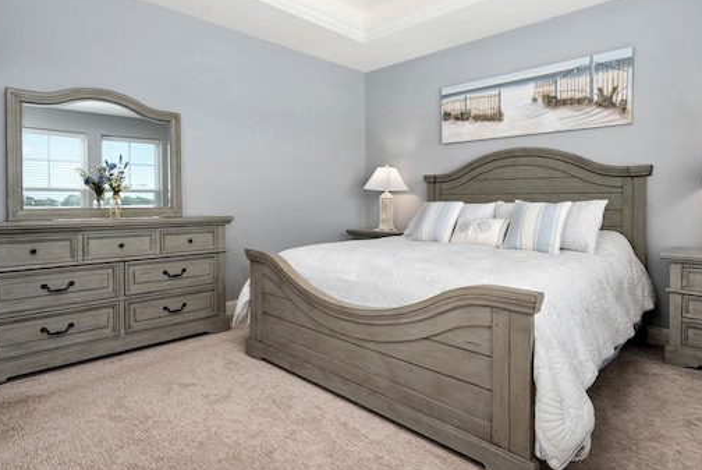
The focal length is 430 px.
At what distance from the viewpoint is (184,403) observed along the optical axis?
225 cm

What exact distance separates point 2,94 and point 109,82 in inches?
24.1

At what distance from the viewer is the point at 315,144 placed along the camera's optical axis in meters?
4.48

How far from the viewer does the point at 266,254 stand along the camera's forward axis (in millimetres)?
2679

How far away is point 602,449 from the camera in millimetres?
1698

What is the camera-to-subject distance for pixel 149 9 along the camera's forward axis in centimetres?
333

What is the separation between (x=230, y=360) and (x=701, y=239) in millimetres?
3190

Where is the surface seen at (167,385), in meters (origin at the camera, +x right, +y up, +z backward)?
(-1.00, -0.83, -2.48)

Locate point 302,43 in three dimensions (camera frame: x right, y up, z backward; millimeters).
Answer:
(-445, 1808, -4085)

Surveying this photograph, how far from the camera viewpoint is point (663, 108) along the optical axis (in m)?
2.82

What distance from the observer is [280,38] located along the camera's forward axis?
3.97 m

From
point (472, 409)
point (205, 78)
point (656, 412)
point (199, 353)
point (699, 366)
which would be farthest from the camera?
point (205, 78)

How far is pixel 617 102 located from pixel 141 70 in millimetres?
3538

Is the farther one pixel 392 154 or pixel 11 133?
pixel 392 154

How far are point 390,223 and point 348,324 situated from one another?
2326 millimetres

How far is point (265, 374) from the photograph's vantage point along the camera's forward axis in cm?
259

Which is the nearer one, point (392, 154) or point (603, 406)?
point (603, 406)

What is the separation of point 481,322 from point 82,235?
8.08 feet

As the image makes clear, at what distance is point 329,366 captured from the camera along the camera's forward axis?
7.56 feet

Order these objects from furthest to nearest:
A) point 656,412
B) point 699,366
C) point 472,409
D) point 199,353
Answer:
point 199,353 → point 699,366 → point 656,412 → point 472,409

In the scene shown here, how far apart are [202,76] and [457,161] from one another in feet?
7.76

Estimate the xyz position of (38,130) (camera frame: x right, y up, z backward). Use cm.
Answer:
(-200, 68, -291)
